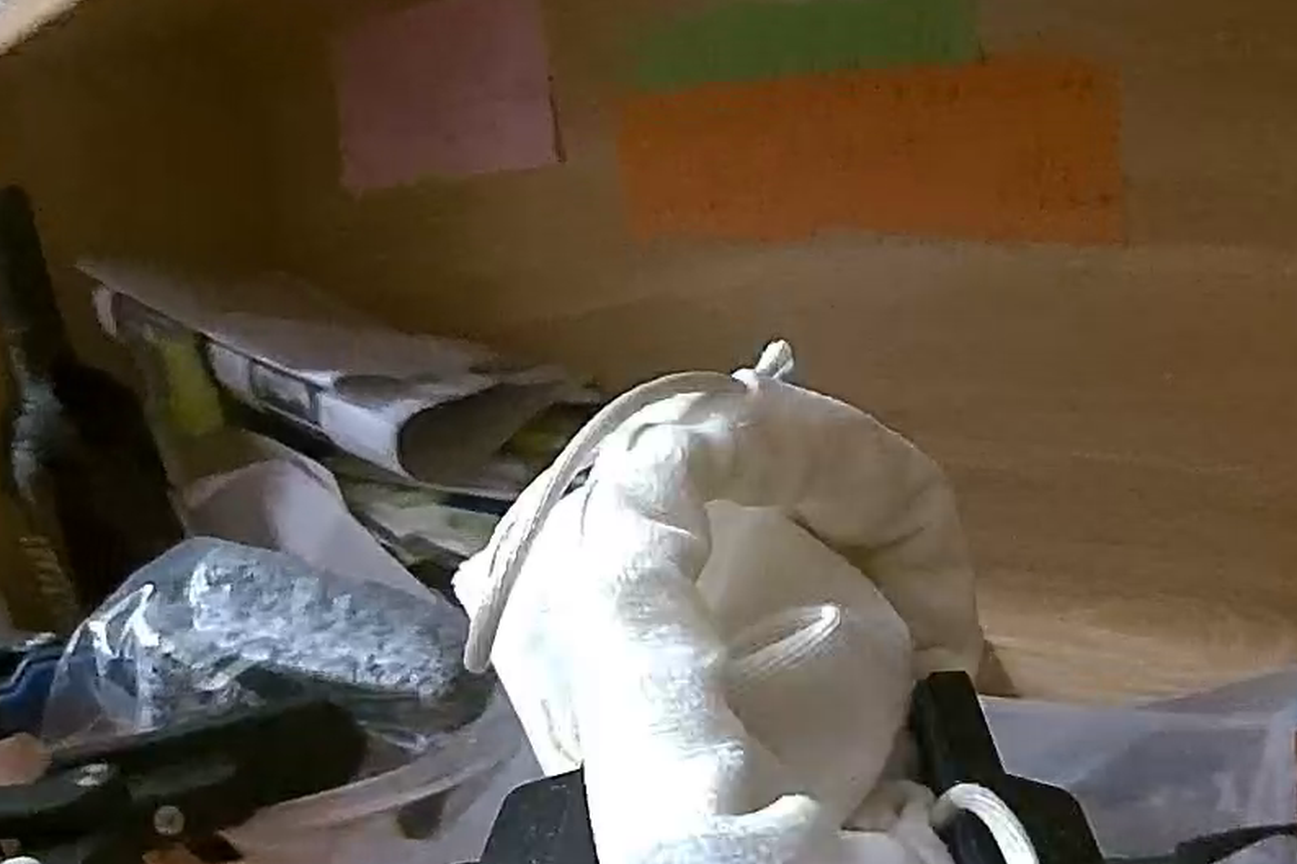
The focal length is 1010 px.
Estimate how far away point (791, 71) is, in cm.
35.8
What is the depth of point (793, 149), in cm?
37.3
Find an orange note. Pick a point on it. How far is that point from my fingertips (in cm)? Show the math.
Where the fingertips would meet: at (795, 738), depth ≈ 12.9 cm
Orange note: at (1003, 146), depth ≈ 33.6 cm
Forward = object depth − fingertip depth = 33.6 − 12.9 = 20.7 cm
Right of the fingertips ≈ 7.4 cm
Down from the fingertips ≈ -14.6 cm
Total distance = √(forward² + right² + down²) = √(20.7² + 7.4² + (-14.6)²) = 26.4 cm
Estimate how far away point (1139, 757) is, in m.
0.294
